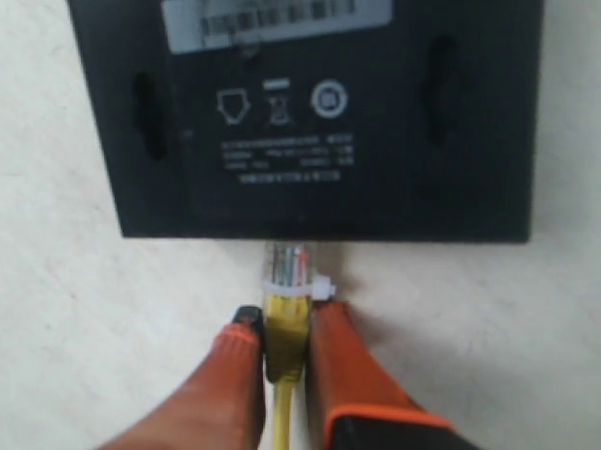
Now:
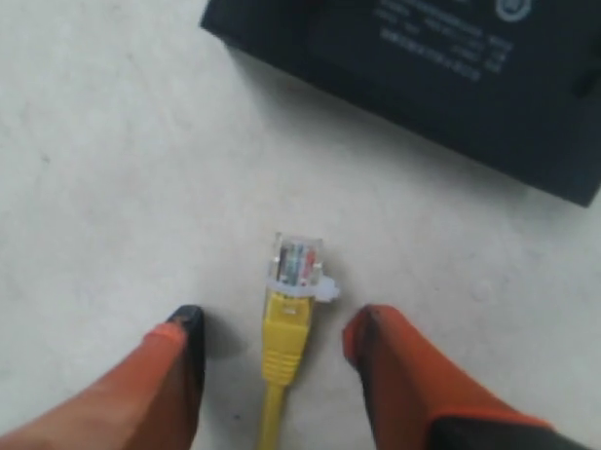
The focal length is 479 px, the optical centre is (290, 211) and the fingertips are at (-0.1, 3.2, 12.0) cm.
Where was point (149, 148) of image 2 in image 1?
[135, 273]
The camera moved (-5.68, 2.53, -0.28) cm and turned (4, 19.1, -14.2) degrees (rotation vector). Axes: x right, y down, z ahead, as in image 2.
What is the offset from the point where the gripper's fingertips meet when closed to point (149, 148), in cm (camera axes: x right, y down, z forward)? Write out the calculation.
Same point in image 1: (135, 273)
Lens distortion: small
With the camera's turn undone = (135, 273) rotated by (-4, -19.1, 14.2) degrees = (-91, 252)
Parallax in x = -91 - 149 = -240 px
Pixels from centre = -91 - 290 = -381 px
Depth = (focal length * move right - pixels from centre * move ahead) / parallax = (479 * (-5.68) - (-381) * (-0.28)) / (-240) = (-2720.72 - 106.68) / (-240) = -2827.4 / (-240) = 11.8 cm
Right of the camera = (x - centre x) * depth / focal length = (149 - 290) * 11.8 / 479 = -3.5 cm
Down from the camera = (y - centre y) * depth / focal length = (148 - 211) * 11.8 / 479 = -1.6 cm
From the fingertips = (right, down, depth) - fingertips = (-3.5, -1.6, 11.8) - (-0.1, 3.2, 12.0) = (-3.4, -4.8, -0.2) cm
Between the fingers? no
